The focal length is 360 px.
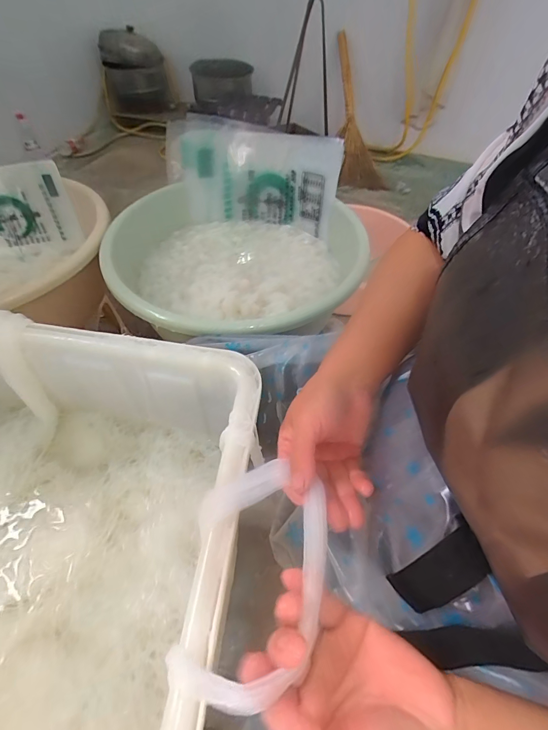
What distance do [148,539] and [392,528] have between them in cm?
33.1

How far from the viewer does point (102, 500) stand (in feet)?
1.638

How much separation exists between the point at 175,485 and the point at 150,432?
0.109 m

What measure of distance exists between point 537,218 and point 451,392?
10.9 centimetres

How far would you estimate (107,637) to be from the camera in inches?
15.77

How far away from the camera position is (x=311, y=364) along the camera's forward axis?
0.451m

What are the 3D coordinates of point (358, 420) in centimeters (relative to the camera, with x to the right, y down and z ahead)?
(7.5, 4.9, 31.6)

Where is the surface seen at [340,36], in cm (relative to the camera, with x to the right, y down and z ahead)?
(27.6, -136.0, 148.3)

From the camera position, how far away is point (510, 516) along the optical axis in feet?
0.607

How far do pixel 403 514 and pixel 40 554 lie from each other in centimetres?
44.8

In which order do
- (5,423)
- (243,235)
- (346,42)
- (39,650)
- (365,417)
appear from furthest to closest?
(346,42), (243,235), (5,423), (39,650), (365,417)

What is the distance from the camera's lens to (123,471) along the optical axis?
525 mm

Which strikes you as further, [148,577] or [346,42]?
[346,42]

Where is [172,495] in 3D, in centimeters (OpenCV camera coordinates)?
(-14.3, 18.4, 50.5)

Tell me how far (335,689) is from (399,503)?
127 millimetres

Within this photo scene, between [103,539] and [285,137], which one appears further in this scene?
[285,137]

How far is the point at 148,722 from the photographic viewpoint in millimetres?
367

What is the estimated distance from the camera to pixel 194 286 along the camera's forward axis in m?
0.675

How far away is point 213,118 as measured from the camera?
0.708 meters

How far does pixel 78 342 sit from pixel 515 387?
464 millimetres

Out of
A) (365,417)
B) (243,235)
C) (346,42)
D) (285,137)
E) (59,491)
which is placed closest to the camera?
(365,417)

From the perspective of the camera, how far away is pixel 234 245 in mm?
800

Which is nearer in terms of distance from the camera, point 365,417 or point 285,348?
point 365,417
